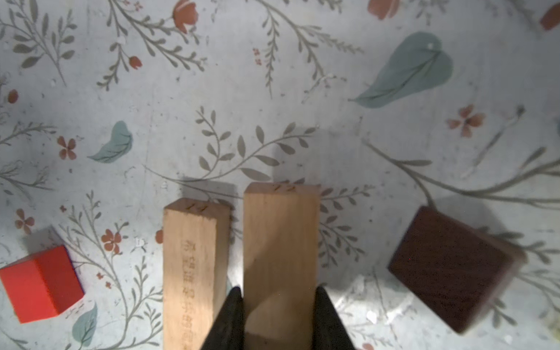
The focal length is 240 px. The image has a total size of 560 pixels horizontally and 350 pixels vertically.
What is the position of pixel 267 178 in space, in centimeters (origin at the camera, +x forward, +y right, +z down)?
(10.6, -0.6, 0.1)

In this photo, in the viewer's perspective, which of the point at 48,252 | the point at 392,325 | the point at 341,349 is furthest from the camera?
the point at 48,252

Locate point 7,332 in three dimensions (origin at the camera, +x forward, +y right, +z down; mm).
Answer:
(162, -176, 95)

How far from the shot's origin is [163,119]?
0.110 meters

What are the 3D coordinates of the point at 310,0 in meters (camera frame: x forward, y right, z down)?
(0.088, 0.011, -0.061)

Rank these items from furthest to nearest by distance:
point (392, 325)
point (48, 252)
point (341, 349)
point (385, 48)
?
point (48, 252), point (392, 325), point (385, 48), point (341, 349)

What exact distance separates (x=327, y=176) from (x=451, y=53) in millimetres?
60

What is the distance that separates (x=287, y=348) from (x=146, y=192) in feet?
0.290

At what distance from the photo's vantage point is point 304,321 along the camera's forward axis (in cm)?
8.3

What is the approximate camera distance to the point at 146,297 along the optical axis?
0.132 meters

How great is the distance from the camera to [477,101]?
0.278 feet

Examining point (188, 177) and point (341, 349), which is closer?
point (341, 349)

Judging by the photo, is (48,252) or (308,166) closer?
(308,166)

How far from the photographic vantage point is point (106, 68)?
4.33 inches

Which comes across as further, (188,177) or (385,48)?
(188,177)

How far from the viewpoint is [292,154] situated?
0.102 meters

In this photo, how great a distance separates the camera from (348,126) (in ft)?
0.312

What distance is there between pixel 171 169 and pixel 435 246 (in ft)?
0.370

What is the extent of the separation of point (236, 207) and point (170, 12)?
0.082m

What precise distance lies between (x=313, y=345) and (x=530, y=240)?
8.7 cm

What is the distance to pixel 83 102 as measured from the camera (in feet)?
0.380

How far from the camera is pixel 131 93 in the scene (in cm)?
11.0
